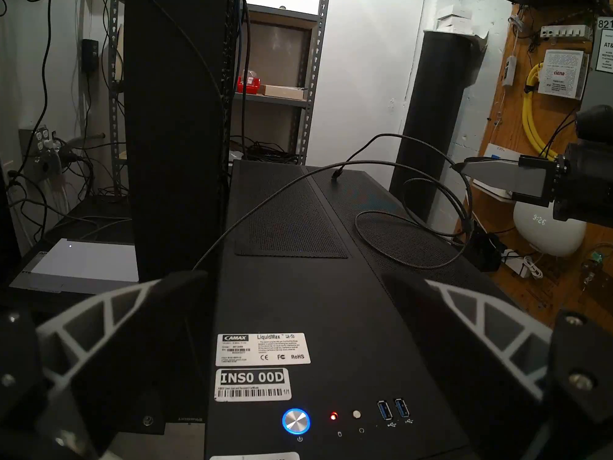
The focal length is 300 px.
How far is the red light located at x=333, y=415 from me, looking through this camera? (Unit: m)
0.178 m.
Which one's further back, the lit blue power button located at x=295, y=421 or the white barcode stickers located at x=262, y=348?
The white barcode stickers.
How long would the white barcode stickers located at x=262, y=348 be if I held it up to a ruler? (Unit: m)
0.070 m.
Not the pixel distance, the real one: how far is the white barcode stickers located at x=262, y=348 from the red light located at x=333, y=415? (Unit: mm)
71 mm.
